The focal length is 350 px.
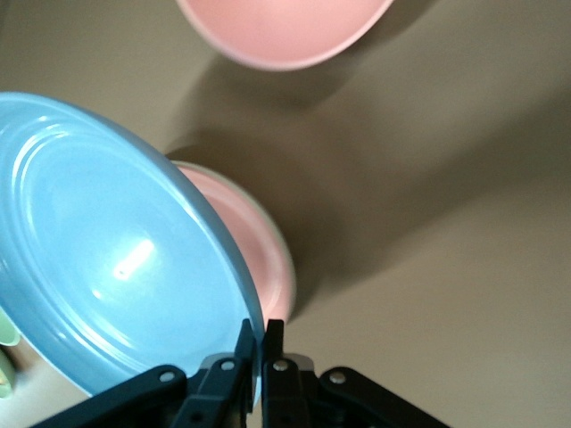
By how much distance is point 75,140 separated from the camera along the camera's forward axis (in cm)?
15.2

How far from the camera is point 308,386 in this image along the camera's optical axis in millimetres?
113

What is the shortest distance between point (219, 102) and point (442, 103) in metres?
0.163

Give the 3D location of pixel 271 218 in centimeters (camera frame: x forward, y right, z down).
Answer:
(28.4, -1.3, 0.2)

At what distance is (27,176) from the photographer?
171 mm

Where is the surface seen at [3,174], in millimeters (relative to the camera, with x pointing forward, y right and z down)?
(172, -143, -21)

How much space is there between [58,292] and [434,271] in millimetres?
258

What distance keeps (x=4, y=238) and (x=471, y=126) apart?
28.3 centimetres

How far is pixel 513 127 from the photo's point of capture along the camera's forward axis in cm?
20.7

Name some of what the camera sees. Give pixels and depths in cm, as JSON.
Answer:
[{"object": "blue plate", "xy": [106, 259], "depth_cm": 18.3}]

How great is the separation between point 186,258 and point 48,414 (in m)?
0.591

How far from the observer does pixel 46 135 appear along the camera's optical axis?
155 millimetres

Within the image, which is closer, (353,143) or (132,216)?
(132,216)

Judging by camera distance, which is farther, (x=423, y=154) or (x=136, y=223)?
(x=423, y=154)

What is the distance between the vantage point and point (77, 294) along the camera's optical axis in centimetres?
20.3

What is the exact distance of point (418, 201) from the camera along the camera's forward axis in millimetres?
247

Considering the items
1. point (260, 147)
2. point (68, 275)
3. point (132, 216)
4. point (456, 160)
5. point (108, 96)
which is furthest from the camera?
point (108, 96)

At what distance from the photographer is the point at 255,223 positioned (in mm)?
275
